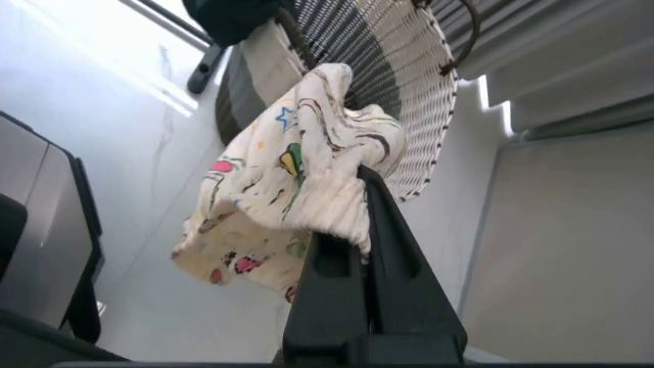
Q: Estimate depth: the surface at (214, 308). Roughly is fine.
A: 802 millimetres or so.
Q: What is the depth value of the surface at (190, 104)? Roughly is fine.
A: 821 millimetres from the camera.
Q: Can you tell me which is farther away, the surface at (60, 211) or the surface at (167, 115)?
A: The surface at (167, 115) is deeper.
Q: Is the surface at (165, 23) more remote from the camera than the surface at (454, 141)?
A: No
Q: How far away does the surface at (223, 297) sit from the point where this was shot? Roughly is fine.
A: Somewhere near 814 millimetres.
